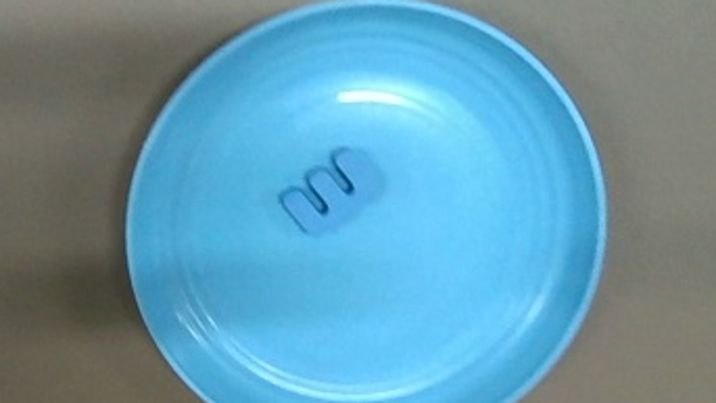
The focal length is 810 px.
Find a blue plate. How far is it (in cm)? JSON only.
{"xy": [426, 362], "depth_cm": 36.4}
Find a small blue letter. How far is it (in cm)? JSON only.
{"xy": [326, 191], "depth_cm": 33.9}
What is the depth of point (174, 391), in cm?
37.8
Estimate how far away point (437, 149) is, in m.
0.339
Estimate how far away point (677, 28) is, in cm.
32.8
